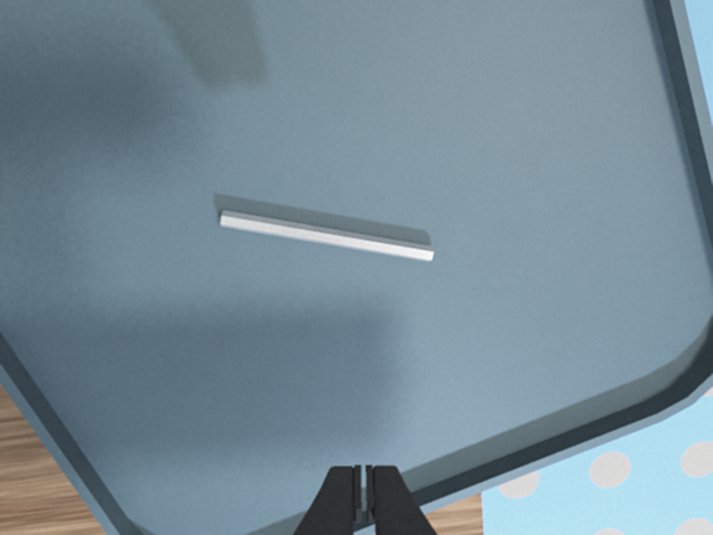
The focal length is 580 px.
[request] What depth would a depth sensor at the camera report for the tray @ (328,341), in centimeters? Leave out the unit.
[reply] 20.0
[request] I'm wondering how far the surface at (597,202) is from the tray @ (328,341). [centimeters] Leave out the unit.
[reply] 10.0
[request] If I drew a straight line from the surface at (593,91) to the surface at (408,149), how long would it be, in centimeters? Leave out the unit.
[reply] 5.9
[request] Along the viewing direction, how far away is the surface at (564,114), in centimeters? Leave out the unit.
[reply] 18.1
